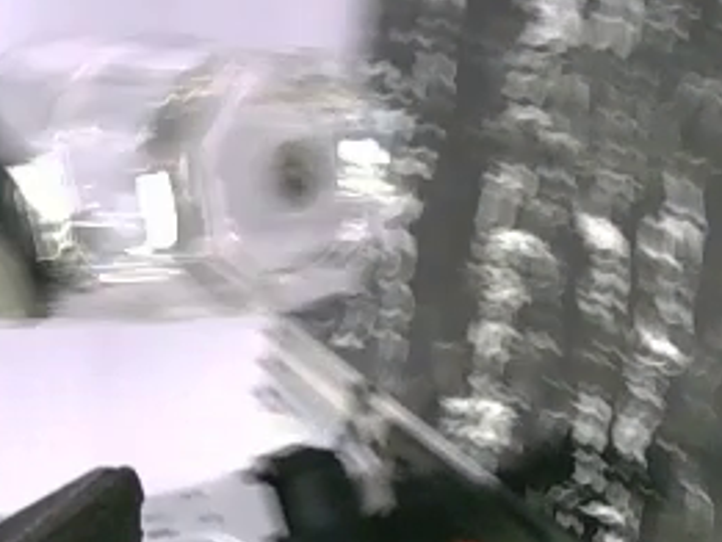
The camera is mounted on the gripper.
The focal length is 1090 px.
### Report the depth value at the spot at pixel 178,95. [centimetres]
approximately 19.4 centimetres

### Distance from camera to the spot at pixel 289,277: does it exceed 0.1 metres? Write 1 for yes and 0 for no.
1

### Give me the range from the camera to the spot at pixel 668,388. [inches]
approximately 22.2 inches

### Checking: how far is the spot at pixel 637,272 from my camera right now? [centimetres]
approximately 58.7 centimetres

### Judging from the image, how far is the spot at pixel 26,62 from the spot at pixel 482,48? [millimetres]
approximately 525 millimetres

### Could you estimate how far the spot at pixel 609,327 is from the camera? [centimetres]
approximately 60.4 centimetres

